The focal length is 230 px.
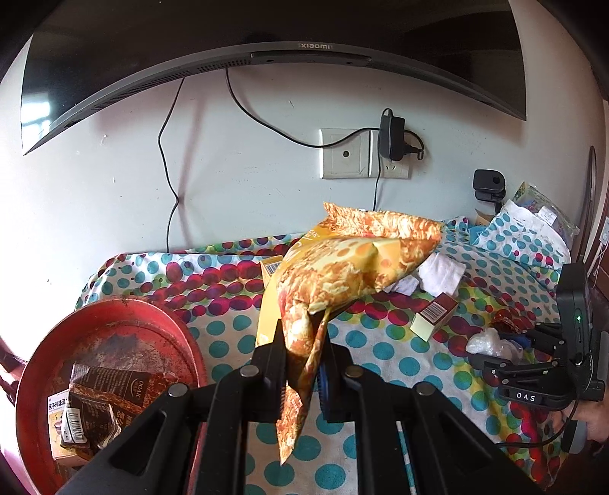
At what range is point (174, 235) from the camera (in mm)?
379

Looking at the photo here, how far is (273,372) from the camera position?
7.6 cm

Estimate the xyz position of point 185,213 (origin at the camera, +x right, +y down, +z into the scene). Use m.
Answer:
(-0.197, -0.085, 0.363)

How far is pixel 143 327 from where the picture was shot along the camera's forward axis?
260 millimetres

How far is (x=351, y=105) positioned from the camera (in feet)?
1.01

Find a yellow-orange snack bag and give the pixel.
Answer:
(342, 266)

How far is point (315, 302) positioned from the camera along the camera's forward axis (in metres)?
0.09

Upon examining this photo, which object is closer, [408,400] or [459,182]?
[408,400]

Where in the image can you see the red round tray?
(113,331)

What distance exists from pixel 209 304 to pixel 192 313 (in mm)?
28

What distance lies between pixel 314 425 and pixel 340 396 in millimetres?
142

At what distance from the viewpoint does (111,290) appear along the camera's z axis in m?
0.29

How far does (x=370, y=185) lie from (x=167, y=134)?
35.7 centimetres

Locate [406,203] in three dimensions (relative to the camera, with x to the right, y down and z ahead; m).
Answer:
(0.213, -0.120, 0.424)

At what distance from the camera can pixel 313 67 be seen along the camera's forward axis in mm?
265

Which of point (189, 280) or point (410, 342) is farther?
point (189, 280)

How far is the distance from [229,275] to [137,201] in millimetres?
220

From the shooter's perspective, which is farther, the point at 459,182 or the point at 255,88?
the point at 459,182

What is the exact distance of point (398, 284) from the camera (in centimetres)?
29.6
